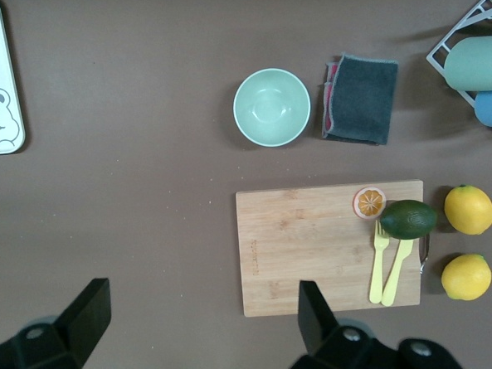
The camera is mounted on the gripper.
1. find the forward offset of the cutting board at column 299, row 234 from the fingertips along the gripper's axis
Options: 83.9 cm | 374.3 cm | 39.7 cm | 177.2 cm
39.7 cm
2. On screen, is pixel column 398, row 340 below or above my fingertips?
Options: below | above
below
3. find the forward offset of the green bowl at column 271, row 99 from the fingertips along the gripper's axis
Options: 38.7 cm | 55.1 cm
38.7 cm
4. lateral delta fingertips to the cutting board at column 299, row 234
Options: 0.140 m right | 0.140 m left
0.140 m right
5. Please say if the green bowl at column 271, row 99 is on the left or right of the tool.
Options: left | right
right
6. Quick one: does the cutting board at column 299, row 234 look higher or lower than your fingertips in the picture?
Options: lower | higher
higher
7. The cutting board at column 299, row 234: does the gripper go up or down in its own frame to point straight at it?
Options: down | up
down
